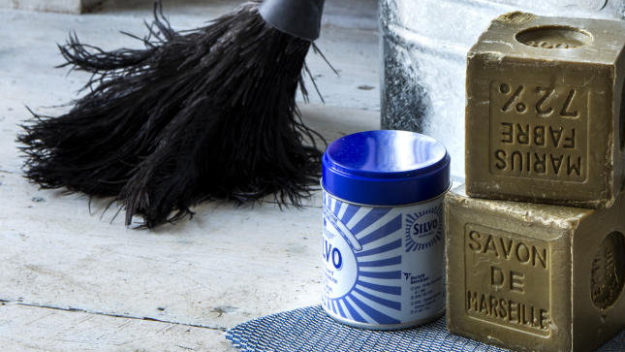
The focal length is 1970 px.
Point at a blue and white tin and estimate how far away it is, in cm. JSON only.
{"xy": [383, 228], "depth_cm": 107.2}
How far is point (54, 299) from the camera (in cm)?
113.3
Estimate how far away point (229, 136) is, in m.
1.283
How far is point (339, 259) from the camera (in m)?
1.086
